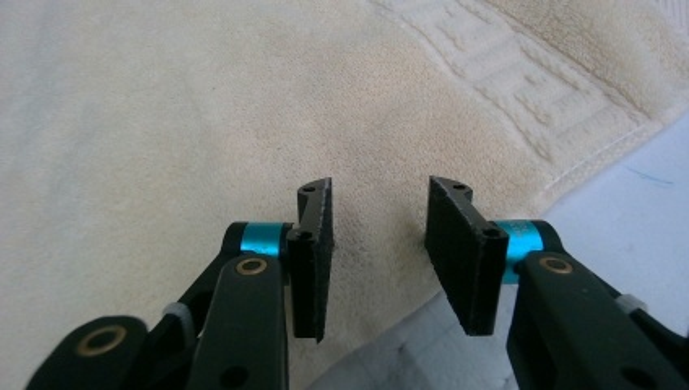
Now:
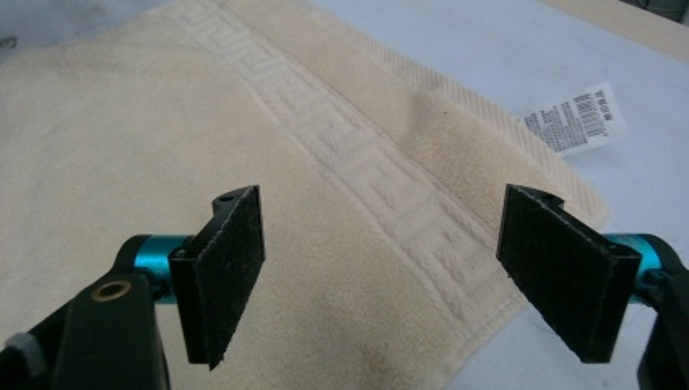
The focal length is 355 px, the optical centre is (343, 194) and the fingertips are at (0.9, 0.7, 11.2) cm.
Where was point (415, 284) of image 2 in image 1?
[492, 122]
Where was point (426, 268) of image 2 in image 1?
[505, 108]
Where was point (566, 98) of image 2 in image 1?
out of view
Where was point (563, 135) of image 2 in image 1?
out of view
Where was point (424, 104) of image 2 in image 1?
out of view
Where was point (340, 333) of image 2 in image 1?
[402, 164]
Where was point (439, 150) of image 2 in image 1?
out of view
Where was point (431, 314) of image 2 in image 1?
[511, 153]
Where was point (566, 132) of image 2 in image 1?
out of view
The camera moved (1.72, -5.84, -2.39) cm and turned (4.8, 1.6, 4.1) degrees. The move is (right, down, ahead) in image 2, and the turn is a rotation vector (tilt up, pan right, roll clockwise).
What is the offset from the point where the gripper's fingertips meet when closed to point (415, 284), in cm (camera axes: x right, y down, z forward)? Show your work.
Same point in image 1: (492, 122)
Lens distortion: small
Without the rotation = (492, 122) rotated by (-4.8, -1.6, -4.1) degrees = (474, 143)
Parallax in y = 143 - 284 = -141 px
Pixels from centre = 143 - 194 = -51 px
Depth = (focal length * move down - pixels from centre * move ahead) / parallax = (355 * (-5.84) - (-51) * (-2.39)) / (-141) = (-2073.2 - 121.89) / (-141) = -2195.09 / (-141) = 15.6 cm
Right of the camera = (x - centre x) * depth / focal length = (415 - 343) * 15.6 / 355 = 3.2 cm
Down from the camera = (y - centre y) * depth / focal length = (284 - 194) * 15.6 / 355 = 4.0 cm
Offset = (right, down, depth) - fingertips = (3.2, 4.0, 15.6) - (0.9, 0.7, 11.2) = (2.3, 3.3, 4.4) cm
Between the fingers? no
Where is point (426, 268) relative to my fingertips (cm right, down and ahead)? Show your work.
Same point in image 1: (505, 108)
Lens distortion: small
Without the rotation = (505, 108) rotated by (-4.8, -1.6, -4.1) degrees = (485, 129)
Parallax in y = 129 - 268 = -139 px
Pixels from centre = 129 - 194 = -65 px
Depth = (focal length * move down - pixels from centre * move ahead) / parallax = (355 * (-5.84) - (-65) * (-2.39)) / (-139) = (-2073.2 - 155.35) / (-139) = -2228.55 / (-139) = 16.0 cm
Right of the camera = (x - centre x) * depth / focal length = (426 - 343) * 16.0 / 355 = 3.7 cm
Down from the camera = (y - centre y) * depth / focal length = (268 - 194) * 16.0 / 355 = 3.3 cm
Offset = (right, down, depth) - fingertips = (3.7, 3.3, 16.0) - (0.9, 0.7, 11.2) = (2.8, 2.6, 4.8) cm
Between the fingers? no
